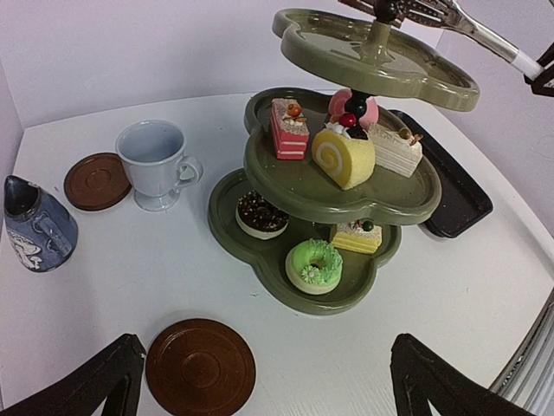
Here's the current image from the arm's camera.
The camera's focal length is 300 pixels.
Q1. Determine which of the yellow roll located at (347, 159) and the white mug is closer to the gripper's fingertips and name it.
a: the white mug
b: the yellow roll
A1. b

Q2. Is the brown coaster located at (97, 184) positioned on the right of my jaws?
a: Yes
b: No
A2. b

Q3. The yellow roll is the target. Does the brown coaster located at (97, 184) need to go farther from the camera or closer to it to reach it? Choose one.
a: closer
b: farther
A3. a

